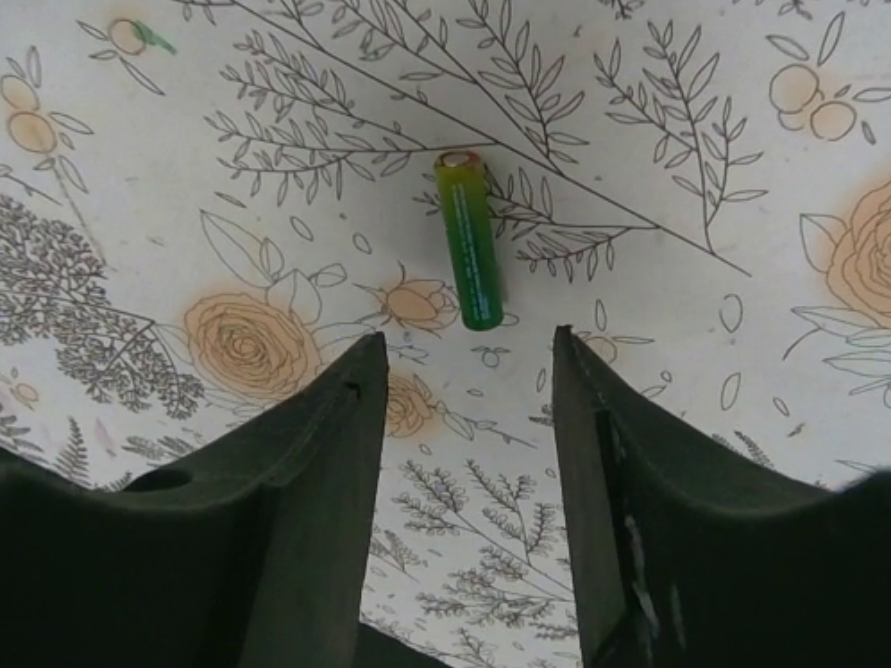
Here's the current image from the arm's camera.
Operator: What is the depth value of the green battery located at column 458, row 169? Give it in centimetres.
Robot: about 15.0 cm
